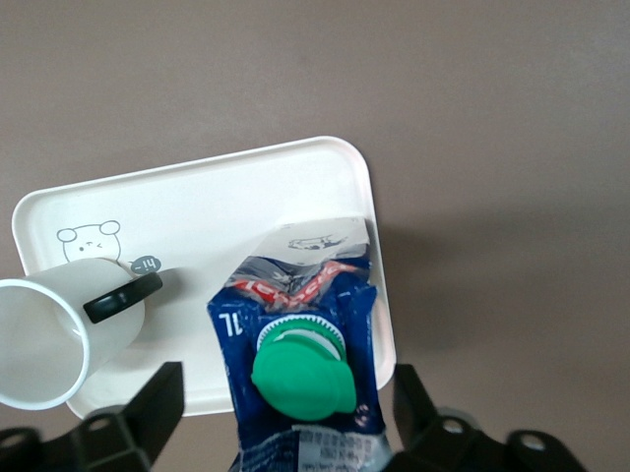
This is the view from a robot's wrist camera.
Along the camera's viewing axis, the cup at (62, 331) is 32.4 cm out.
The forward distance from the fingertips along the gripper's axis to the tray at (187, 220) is 16.1 cm.
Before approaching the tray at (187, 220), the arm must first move 9.6 cm left and 5.6 cm up.
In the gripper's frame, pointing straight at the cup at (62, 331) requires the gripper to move down.
